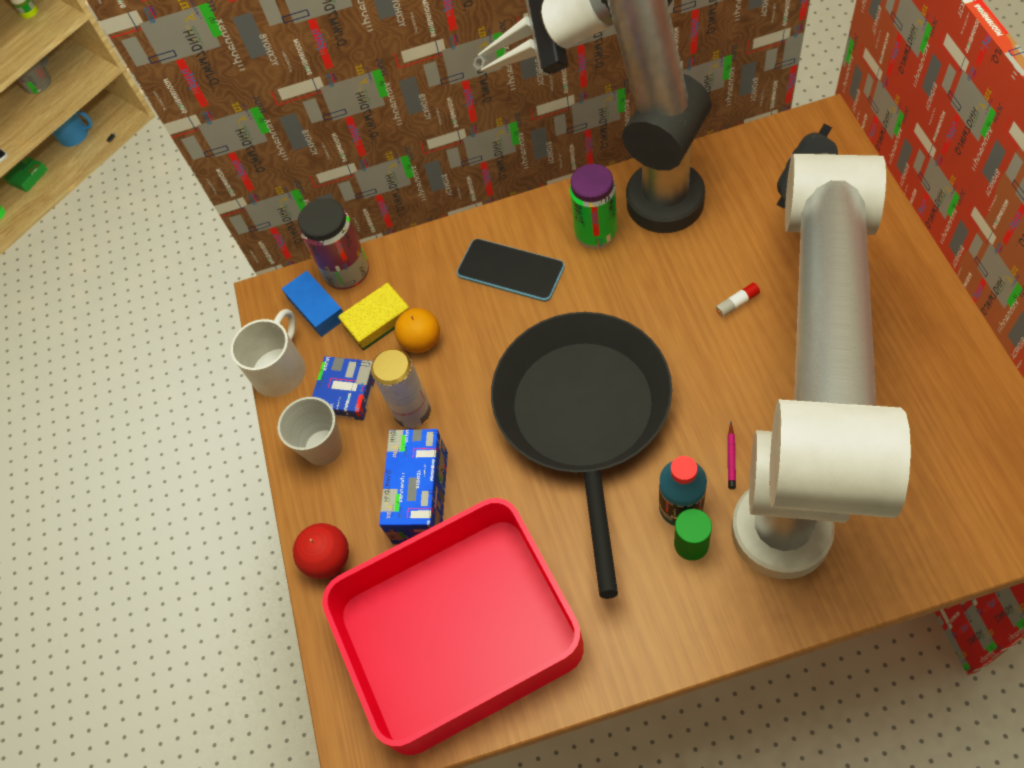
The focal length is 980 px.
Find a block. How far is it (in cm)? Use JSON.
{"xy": [313, 303], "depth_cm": 143.2}
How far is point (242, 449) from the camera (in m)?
2.163
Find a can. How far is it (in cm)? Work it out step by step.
Pixel: (401, 388)
Edge pixels: (384, 397), (419, 379)
Size in pixels = √((419 - 384)² + (397 - 379)²) = 39 px
Real size ≈ 5.0 cm
Depth = focal length × real size / size in pixels = 980 × 5.0 / 39 = 125.6 cm
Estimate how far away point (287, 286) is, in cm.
145.2
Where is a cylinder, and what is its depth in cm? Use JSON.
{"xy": [692, 534], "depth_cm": 115.7}
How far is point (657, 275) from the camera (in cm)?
141.5
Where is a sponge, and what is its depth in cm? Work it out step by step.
Pixel: (373, 316)
Edge pixels: (350, 334), (401, 298)
Size in pixels = √((401 - 350)² + (334 - 298)²) = 62 px
Real size ≈ 9.1 cm
Depth = focal length × real size / size in pixels = 980 × 9.1 / 62 = 143.8 cm
